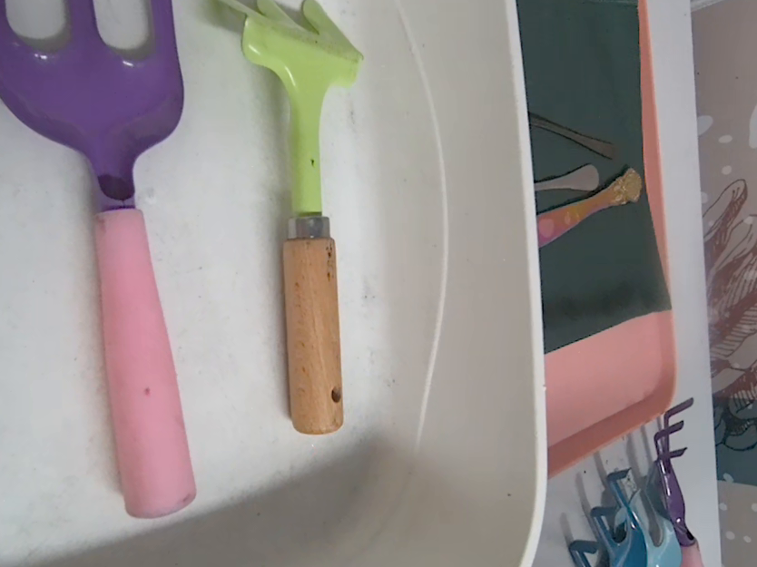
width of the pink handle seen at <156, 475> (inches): 0.9
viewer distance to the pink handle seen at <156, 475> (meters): 0.213
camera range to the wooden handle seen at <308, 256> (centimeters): 25.8
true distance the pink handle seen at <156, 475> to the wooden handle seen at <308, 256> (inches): 4.0
